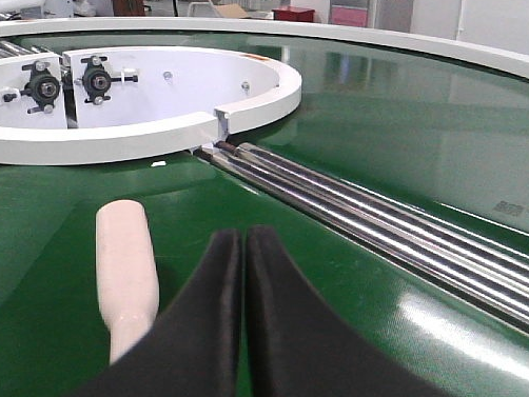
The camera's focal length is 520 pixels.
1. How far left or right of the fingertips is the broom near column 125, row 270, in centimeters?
left 7.0 cm
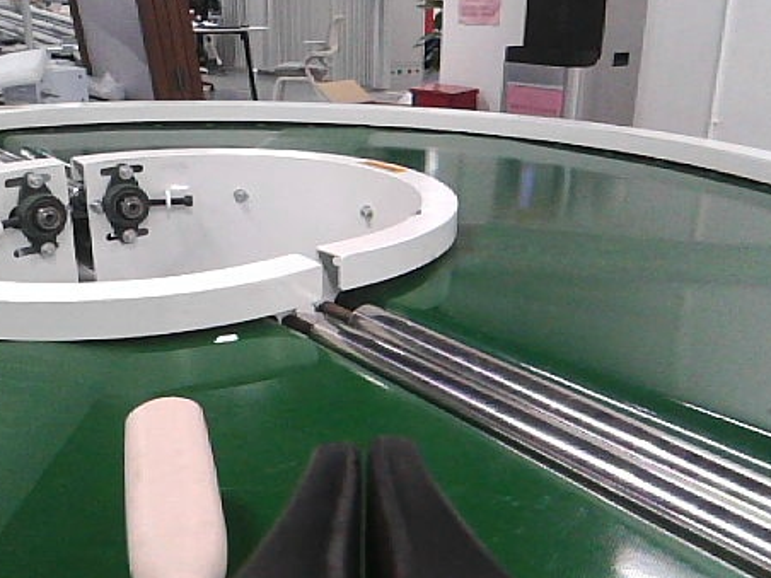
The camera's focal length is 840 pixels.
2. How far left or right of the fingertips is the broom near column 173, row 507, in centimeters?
left 7.0 cm
